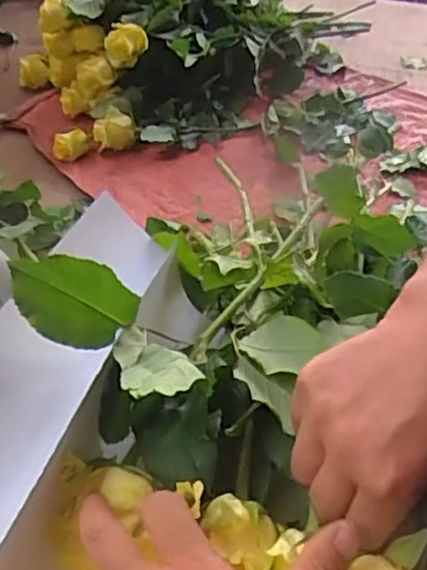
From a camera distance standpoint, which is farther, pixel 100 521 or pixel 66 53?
pixel 66 53

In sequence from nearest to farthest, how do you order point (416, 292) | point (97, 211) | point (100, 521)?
point (100, 521) < point (416, 292) < point (97, 211)

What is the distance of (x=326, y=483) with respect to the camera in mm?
300

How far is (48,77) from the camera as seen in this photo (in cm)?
95.0

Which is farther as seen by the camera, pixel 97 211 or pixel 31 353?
pixel 97 211

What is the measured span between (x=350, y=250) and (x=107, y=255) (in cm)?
17.9

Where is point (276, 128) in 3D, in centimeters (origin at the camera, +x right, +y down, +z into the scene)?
(7.8, -19.3, 80.9)

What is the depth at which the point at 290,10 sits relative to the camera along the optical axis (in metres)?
1.036

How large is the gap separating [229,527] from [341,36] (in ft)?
2.946

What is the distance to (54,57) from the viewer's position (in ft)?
2.949

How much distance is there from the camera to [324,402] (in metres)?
0.293

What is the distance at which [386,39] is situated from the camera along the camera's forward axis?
3.489 feet

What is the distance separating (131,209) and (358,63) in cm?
49.5

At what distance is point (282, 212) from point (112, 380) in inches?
17.11

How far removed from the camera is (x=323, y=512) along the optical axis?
0.999 feet

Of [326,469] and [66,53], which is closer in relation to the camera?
[326,469]

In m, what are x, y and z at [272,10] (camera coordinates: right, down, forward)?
(0.085, -0.394, 0.930)

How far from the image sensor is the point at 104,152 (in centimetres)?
82.1

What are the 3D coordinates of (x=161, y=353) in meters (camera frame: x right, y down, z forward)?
(-0.026, 0.034, 0.328)

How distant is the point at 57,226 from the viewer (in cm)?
70.3

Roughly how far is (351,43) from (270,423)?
2.787ft

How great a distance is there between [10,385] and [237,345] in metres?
0.122

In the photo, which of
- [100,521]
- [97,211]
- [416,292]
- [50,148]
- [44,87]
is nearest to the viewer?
[100,521]
